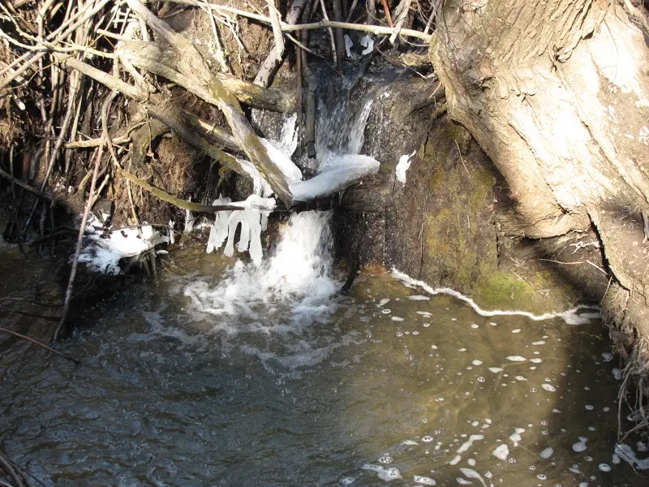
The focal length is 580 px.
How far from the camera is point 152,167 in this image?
4902 millimetres

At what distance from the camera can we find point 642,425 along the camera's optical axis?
297 cm

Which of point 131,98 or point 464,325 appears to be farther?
point 131,98

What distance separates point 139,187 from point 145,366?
1815 mm

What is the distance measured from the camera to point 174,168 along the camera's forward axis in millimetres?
4980

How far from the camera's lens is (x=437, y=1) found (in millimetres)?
3771

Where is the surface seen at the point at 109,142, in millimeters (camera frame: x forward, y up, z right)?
(4773, 835, -1773)

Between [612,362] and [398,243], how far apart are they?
1.73 meters

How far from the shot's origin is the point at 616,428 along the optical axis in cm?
314

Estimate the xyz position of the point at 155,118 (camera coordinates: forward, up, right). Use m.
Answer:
(4.79, 1.03, -1.40)

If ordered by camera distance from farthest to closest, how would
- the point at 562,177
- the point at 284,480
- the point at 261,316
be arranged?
the point at 261,316
the point at 562,177
the point at 284,480

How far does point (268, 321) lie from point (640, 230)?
8.15 feet

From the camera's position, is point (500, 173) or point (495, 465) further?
point (500, 173)

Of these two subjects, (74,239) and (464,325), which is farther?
(74,239)

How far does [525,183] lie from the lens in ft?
12.1

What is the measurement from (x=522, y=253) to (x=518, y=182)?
604 mm

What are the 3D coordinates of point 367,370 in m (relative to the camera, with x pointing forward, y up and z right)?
(3.66, -0.81, 0.27)

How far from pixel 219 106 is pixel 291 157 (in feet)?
2.37

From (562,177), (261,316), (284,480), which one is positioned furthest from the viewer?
(261,316)

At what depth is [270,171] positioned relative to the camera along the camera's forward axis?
438 cm

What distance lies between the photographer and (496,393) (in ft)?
11.3

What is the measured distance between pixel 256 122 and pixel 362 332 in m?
2.08

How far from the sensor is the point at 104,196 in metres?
5.05
